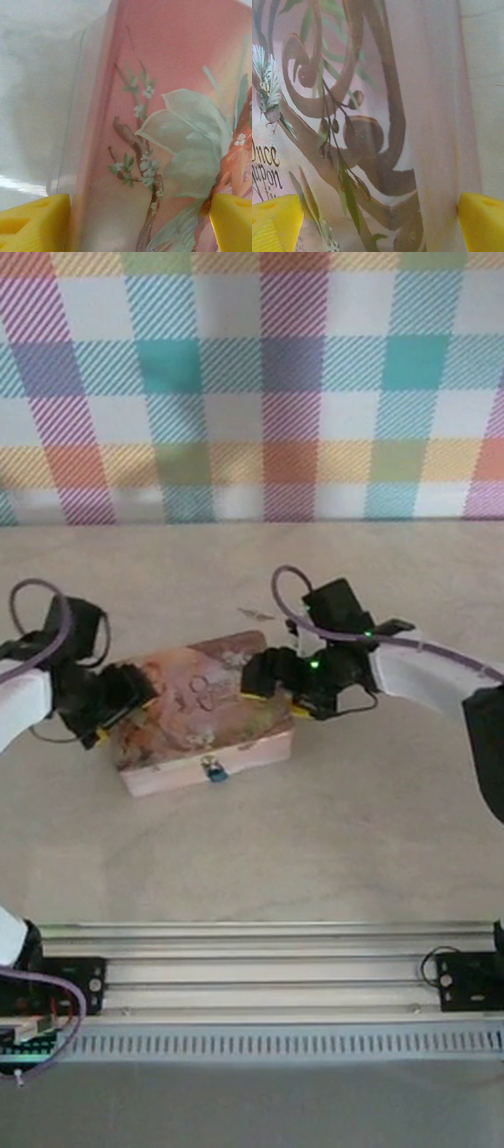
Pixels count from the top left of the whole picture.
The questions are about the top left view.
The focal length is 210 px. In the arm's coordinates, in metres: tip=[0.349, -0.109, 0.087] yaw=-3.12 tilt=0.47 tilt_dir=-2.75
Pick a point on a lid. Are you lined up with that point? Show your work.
Lid: at (184, 105)
Spot straight below the gripper: (141, 204)
Error right in the picture ~ 0.016 m
Error up in the picture ~ 0.045 m
Picture right, in the arm's axes = (cos(yaw), sin(yaw)) = (cos(-3.12), sin(-3.12)) = (-1.000, -0.022)
Picture up, in the arm's axes = (-sin(yaw), cos(yaw)) = (0.022, -1.000)
Move = error right * picture right + error up * picture up = 0.016 * (-1.000, -0.022) + 0.045 * (0.022, -1.000) = (-0.015, -0.045) m
New position = tip + move = (0.349, -0.109) + (-0.015, -0.045) = (0.334, -0.154) m
Distance to move = sqrt((-0.015)**2 + (-0.045)**2) = 0.047 m
Lined up (within 0.02 m)? 0.047 >= 0.02, so no
